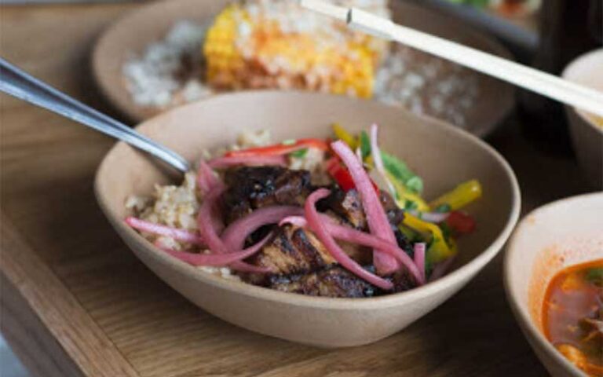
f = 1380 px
Input: Tell me the distance from the viewpoint to the grilled steak piece @ column 324, row 283.
Output: approx. 55.8 centimeters
Input: Camera-to-sliced vegetable @ column 360, row 240 range?
Output: approx. 57.3 centimeters
